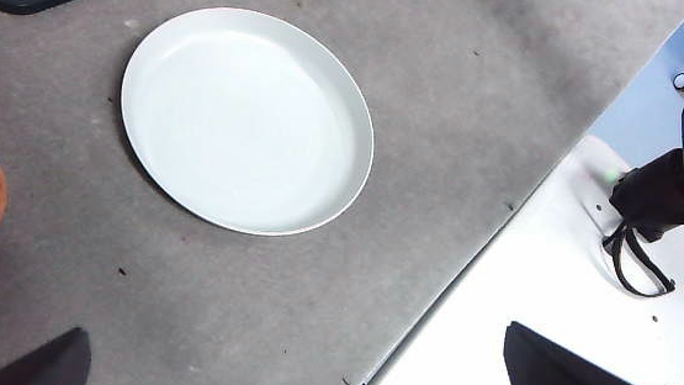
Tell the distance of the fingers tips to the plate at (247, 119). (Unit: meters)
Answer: about 0.310 m
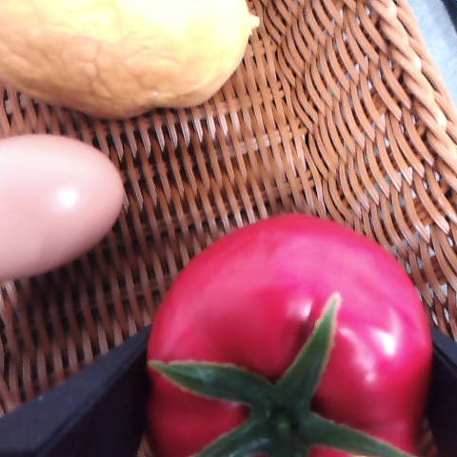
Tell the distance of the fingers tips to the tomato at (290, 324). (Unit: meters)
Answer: about 0.038 m
